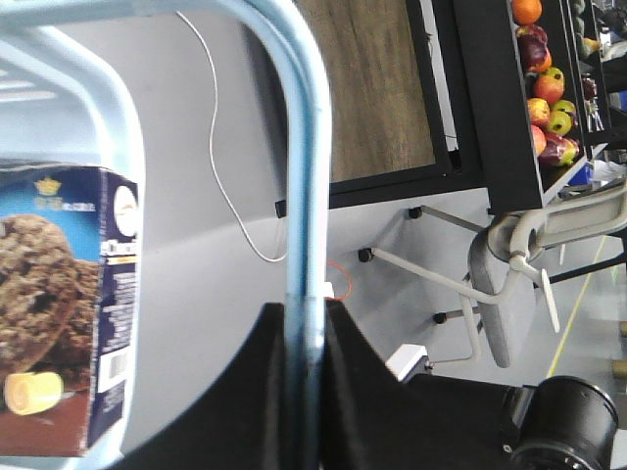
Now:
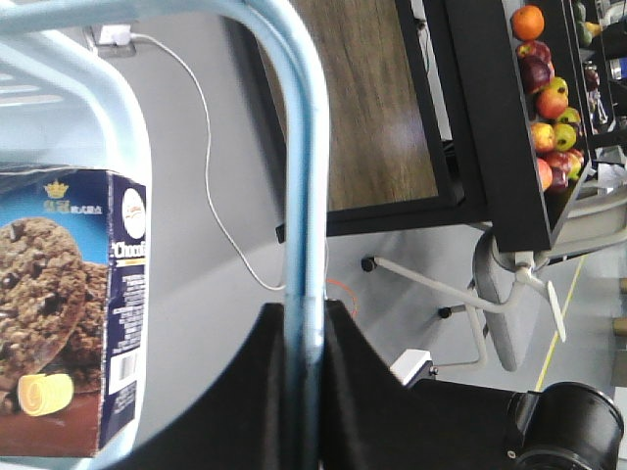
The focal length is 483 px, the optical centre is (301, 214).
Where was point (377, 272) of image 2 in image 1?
[374, 263]
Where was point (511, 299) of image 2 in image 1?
[506, 289]
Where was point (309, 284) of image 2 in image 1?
moved
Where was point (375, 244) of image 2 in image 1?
[373, 236]
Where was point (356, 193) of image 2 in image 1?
[355, 164]
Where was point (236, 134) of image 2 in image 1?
[244, 108]
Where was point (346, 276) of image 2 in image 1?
[343, 262]
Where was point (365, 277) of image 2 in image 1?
[362, 267]
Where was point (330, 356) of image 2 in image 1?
on the gripper
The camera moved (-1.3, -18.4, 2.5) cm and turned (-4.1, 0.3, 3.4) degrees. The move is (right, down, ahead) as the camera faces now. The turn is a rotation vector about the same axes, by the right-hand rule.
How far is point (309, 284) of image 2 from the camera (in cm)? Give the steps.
Same point in image 1: it moved, so can't triangulate
Estimated depth ≈ 10.2 cm
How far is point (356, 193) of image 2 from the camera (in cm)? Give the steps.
Same point in image 1: (355, 164)
Lens distortion: small
Without the rotation = (355, 164) rotated by (4.1, -0.3, -3.4) degrees = (349, 126)
Parallax in y = 126 - 193 = -67 px
Pixels from centre = 126 - 214 = -88 px
Depth = (focal length * move down - pixels from centre * move ahead) / parallax = (483 * (-18.4) - (-88) * 2.5) / (-67) = (-8887.2 - (-220)) / (-67) = -8667.2 / (-67) = 129.4 cm
